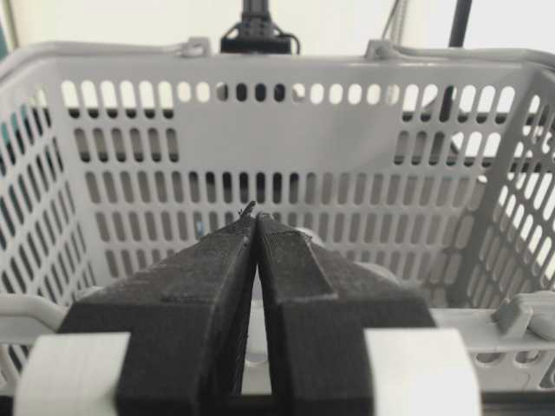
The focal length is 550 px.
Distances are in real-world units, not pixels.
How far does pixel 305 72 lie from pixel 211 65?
0.072 meters

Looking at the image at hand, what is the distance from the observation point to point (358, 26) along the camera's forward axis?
1.116 metres

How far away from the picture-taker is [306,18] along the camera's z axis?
111.1 cm

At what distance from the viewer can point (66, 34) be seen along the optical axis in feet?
3.754

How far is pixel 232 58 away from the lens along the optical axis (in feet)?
1.352

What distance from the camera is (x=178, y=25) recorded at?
3.679ft

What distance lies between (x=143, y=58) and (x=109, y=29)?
0.799m

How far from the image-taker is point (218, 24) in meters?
1.118

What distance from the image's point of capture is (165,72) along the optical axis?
1.368 ft

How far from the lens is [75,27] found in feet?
3.724

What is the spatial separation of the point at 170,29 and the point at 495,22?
68.6cm

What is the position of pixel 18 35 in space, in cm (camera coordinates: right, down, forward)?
(-51.9, -35.4, 114.6)

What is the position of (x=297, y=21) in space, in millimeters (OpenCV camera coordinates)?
(60, -370, 1113)

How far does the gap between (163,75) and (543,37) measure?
1.055 meters

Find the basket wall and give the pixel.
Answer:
(348, 172)
